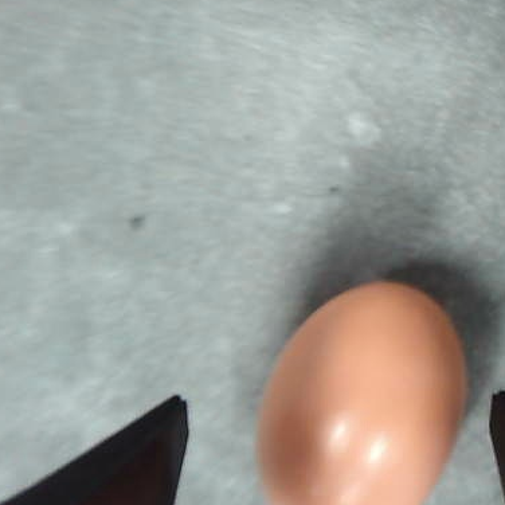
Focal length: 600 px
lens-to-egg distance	0.120 metres.
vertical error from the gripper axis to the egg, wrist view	0.002 metres up.
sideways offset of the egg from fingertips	0.004 metres right.
